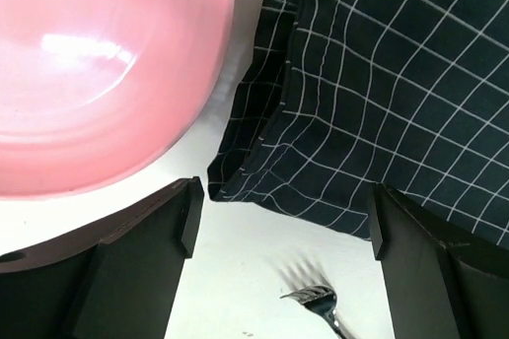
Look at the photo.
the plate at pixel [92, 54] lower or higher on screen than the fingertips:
higher
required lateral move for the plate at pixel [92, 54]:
left
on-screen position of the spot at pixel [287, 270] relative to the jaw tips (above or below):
below
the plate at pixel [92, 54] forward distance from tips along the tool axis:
5.1 centimeters
